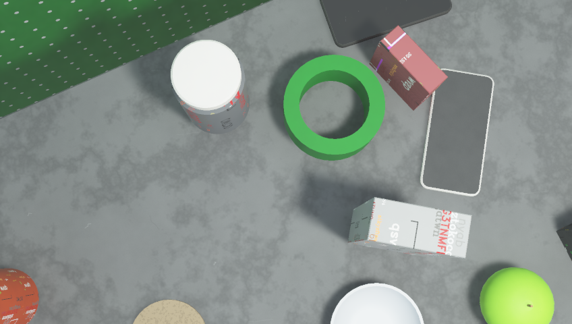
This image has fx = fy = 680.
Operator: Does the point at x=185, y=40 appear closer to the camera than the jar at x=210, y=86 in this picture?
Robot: No
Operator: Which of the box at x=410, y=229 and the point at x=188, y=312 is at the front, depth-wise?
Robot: The box at x=410, y=229
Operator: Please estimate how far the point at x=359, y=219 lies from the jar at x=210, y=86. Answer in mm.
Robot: 198 mm
